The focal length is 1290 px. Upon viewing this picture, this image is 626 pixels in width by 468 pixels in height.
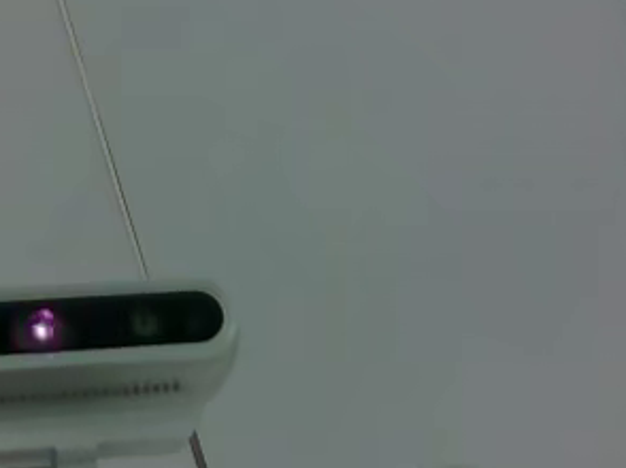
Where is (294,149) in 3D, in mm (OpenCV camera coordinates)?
(-11, -50, 768)

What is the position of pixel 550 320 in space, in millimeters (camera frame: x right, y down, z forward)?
(146, 54, 812)

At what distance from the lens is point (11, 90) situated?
728mm

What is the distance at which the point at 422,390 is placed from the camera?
79.6cm

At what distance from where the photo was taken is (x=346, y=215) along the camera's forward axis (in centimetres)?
77.8

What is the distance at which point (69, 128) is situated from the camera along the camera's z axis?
736 mm

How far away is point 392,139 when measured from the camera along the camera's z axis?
2.562 ft

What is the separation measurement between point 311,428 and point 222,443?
0.056 metres

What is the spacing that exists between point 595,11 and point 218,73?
229 millimetres

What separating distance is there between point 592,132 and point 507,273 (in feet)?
0.322

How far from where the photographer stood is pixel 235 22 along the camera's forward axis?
75.4 cm

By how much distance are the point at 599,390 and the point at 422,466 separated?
122mm

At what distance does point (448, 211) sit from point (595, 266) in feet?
0.329

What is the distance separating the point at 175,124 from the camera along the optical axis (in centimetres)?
75.1

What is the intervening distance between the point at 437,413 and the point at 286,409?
0.313 ft

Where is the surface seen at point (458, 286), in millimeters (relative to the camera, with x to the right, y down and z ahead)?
(89, 32, 797)

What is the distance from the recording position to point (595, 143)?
31.82 inches

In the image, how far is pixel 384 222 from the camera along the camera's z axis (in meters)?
0.784
